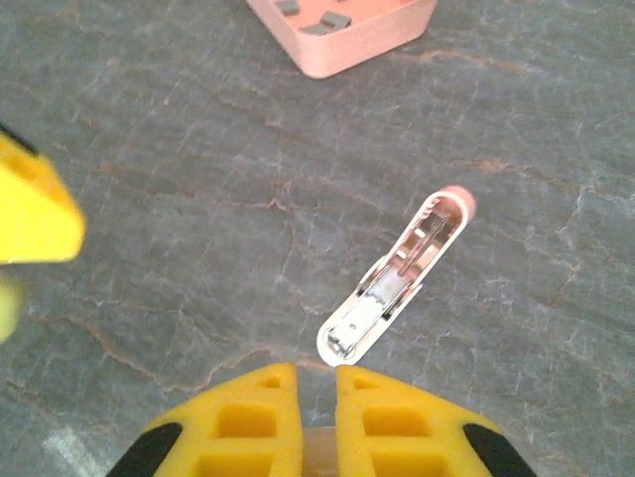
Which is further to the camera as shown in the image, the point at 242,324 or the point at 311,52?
the point at 311,52

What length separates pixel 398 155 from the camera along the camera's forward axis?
0.274m

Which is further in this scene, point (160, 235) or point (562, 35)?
point (562, 35)

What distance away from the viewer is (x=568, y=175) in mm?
267

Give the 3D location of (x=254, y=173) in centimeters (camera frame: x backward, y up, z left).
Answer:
(-26.8, 4.3, 4.6)

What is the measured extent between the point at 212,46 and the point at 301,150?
132 millimetres

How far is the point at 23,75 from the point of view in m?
0.309

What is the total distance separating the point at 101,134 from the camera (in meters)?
0.283

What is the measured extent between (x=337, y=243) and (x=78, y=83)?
246 millimetres

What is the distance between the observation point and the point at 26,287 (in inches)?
9.24

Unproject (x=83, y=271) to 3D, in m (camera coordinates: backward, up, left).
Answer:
(-0.239, -0.023, 0.147)

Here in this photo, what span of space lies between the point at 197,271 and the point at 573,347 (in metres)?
0.224

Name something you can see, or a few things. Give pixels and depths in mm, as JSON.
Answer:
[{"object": "stapler", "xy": [396, 283], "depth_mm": 213}]

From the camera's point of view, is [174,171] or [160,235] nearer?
[160,235]

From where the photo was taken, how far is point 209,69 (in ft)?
1.020

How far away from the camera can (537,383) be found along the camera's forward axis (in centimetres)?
21.0

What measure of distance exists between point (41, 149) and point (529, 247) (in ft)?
1.127

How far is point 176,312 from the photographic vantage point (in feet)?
0.747
